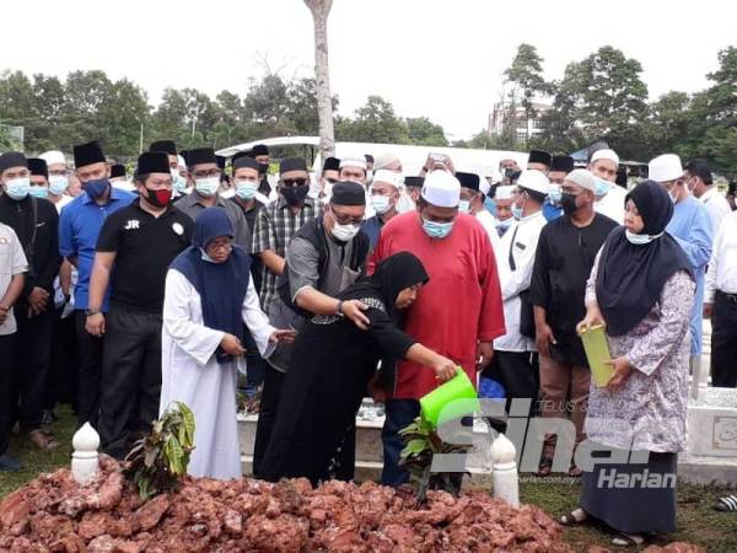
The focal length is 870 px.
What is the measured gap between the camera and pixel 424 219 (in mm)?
4527

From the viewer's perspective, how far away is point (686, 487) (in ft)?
17.7

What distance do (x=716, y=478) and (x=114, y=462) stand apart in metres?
3.77

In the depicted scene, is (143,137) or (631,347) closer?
(631,347)

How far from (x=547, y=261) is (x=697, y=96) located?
3844 cm

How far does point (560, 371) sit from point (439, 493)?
236 cm

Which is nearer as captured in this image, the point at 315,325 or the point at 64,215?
the point at 315,325

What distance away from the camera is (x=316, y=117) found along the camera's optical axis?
1751 inches

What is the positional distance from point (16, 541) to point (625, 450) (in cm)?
292

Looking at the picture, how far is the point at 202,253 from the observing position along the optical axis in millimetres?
4652

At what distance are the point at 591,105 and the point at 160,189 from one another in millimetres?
41291

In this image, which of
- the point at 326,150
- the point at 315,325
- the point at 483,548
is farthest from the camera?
the point at 326,150

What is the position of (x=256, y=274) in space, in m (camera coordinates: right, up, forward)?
(-0.78, 0.01, 6.04)

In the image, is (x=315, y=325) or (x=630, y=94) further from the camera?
(x=630, y=94)

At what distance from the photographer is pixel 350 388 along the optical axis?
4152 millimetres

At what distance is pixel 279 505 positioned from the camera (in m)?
3.24

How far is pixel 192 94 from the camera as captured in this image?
177 feet

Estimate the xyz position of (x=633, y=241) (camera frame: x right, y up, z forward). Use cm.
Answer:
(134, 18, 441)

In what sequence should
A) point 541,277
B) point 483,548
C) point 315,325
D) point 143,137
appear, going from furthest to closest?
point 143,137 → point 541,277 → point 315,325 → point 483,548

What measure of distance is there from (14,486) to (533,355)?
3.44m

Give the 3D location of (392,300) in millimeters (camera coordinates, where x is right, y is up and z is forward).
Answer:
(113, -113, 4105)

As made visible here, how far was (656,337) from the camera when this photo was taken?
14.1 ft

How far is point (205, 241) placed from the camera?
4.53 metres
